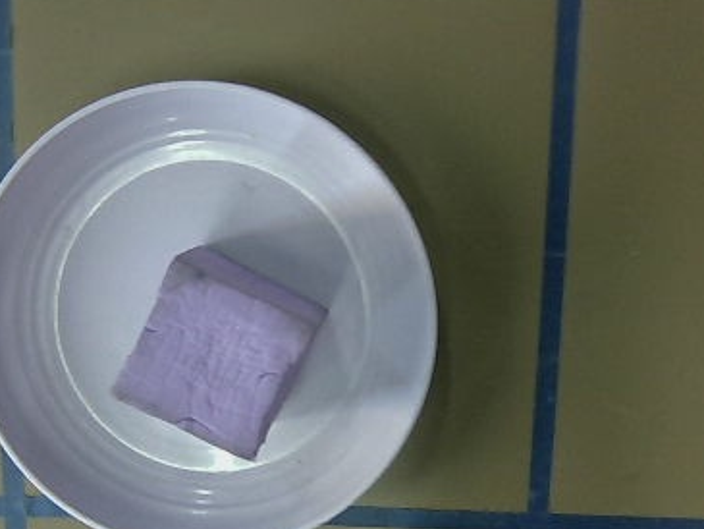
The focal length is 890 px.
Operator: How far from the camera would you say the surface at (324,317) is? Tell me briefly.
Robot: 15.3 inches.
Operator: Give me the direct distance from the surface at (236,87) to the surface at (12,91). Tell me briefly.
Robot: Around 4.1 inches.
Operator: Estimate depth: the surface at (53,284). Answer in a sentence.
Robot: The camera is 15.5 inches from the surface at (53,284).
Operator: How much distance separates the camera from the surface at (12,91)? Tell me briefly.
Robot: Depth: 15.5 inches.
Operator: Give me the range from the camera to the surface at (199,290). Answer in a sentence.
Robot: The surface at (199,290) sits about 14.1 inches away.
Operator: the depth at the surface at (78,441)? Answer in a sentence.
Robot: That's 15.6 inches.
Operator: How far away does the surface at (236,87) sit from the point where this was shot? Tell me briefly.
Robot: Roughly 14.3 inches.
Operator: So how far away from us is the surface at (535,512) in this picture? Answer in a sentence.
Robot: The camera is 15.6 inches from the surface at (535,512).
